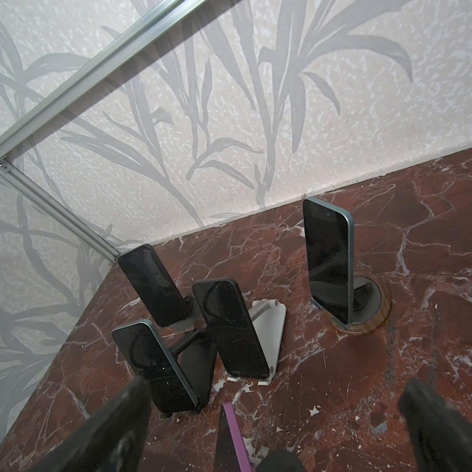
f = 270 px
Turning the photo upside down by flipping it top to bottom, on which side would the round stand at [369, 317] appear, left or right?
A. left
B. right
B. right
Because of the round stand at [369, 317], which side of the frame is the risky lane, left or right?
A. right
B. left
A. right
